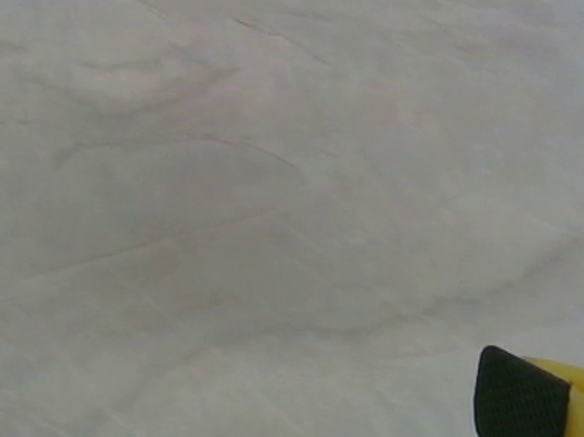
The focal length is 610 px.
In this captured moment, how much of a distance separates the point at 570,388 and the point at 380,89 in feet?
0.67

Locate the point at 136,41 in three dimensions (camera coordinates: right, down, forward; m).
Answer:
(-0.072, -0.082, 0.271)

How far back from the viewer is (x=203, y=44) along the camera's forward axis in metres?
0.27

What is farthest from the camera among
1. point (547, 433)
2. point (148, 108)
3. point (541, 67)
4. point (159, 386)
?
point (541, 67)

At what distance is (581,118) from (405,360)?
0.433 ft

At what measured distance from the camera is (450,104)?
10.71 inches

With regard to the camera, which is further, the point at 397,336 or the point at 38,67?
the point at 38,67

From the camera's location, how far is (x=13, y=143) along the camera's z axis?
247 millimetres

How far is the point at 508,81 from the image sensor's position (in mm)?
279

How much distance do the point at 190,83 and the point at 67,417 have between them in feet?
0.47

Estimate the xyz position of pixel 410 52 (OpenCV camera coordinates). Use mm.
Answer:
(53, -76, 281)

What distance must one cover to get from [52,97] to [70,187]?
0.151 ft

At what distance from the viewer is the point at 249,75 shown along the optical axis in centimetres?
26.9

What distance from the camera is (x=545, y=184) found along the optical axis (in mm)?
262

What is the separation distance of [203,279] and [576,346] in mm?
137

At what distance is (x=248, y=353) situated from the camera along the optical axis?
226 millimetres

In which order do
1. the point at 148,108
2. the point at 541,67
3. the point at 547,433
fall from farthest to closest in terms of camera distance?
the point at 541,67 → the point at 148,108 → the point at 547,433

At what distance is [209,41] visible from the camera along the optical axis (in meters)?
0.27

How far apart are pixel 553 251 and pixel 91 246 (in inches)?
7.05

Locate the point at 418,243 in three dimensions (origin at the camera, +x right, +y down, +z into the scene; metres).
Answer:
(0.048, 0.009, 0.248)

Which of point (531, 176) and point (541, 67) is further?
point (541, 67)

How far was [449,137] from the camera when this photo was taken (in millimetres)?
266

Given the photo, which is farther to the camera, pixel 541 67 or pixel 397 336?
pixel 541 67
